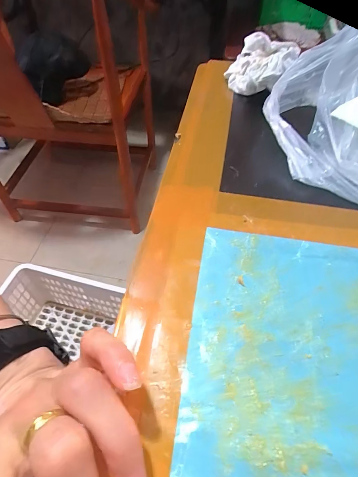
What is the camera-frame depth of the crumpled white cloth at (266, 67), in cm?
34.0
